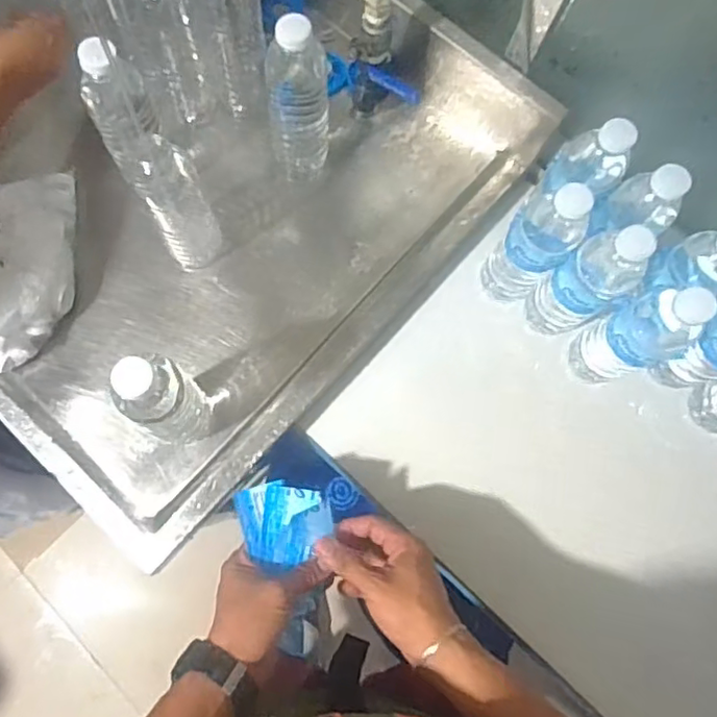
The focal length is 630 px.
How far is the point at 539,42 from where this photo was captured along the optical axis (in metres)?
0.652

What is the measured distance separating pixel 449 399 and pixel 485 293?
0.440 feet

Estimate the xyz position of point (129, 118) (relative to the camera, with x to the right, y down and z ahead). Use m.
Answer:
(-0.219, -0.229, 0.574)

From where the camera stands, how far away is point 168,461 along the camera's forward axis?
649mm

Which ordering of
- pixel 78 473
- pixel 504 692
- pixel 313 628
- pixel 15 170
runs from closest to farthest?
1. pixel 504 692
2. pixel 78 473
3. pixel 15 170
4. pixel 313 628

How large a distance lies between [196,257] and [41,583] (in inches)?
43.40

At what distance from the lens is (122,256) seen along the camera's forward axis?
691 mm

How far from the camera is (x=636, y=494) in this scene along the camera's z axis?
0.752 meters

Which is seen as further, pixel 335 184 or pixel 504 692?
pixel 335 184

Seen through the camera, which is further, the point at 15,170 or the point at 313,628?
the point at 313,628

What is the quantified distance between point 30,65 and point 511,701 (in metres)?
0.706

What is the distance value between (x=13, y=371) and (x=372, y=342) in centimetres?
39.0

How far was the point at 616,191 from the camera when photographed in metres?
0.653

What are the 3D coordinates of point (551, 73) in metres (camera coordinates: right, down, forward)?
(0.203, -0.305, 0.680)

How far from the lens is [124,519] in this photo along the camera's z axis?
0.621 metres

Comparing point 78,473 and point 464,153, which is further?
point 464,153

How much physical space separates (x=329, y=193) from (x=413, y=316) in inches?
6.99

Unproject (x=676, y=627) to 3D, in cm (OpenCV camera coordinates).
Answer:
(34.1, 29.0, 73.6)

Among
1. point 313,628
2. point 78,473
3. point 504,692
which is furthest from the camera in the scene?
point 313,628

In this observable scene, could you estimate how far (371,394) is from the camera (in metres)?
0.781

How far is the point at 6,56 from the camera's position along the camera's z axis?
1.869 ft

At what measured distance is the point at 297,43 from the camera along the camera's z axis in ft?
1.829

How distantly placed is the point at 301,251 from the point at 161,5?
0.292m
